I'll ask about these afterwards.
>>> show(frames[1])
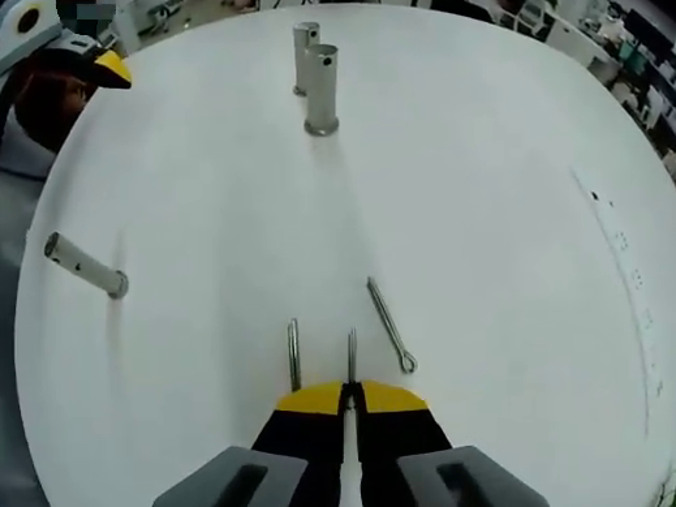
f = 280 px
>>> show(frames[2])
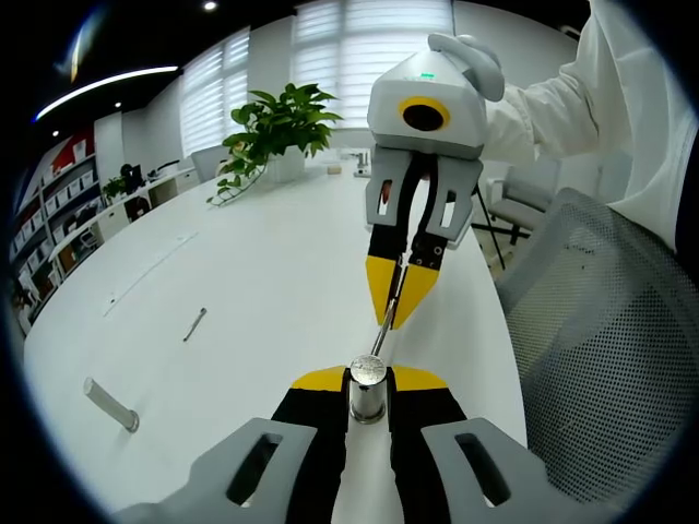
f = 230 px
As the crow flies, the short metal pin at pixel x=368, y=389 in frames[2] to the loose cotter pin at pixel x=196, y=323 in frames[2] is 0.220 m.
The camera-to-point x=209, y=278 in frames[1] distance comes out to 0.139 m.
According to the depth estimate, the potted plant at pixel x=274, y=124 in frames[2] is 0.573 m from the camera.
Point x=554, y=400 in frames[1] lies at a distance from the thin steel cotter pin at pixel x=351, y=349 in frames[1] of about 0.134 m.
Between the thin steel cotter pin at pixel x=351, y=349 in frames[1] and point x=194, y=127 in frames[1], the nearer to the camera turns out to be the thin steel cotter pin at pixel x=351, y=349 in frames[1].
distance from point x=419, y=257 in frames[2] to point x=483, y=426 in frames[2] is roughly 0.109 m
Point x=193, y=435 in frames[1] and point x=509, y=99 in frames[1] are 0.397 m apart.
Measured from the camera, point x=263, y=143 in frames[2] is 0.599 m away.
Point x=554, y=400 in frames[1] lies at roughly 0.112 m from the camera.
